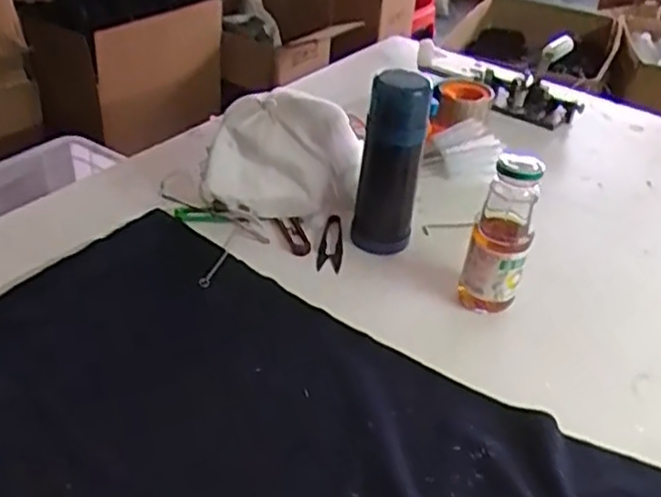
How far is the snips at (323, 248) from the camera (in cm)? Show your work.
Endpoints: (329, 216), (321, 268)
Real span ≈ 5.9 cm
Apparent span = sqrt((329 - 321)^2 + (268 - 216)^2) = 53 px
Focal length ≈ 700 px
Depth = focal length * real span / apparent span = 700 * 5.9 / 53 = 77.9 cm
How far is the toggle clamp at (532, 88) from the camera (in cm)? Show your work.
Endpoints: (485, 82), (574, 41)
Real span ≈ 15.5 cm
Apparent span = sqrt((574 - 485)^2 + (82 - 41)^2) = 98 px
Depth = focal length * real span / apparent span = 700 * 15.5 / 98 = 110.7 cm
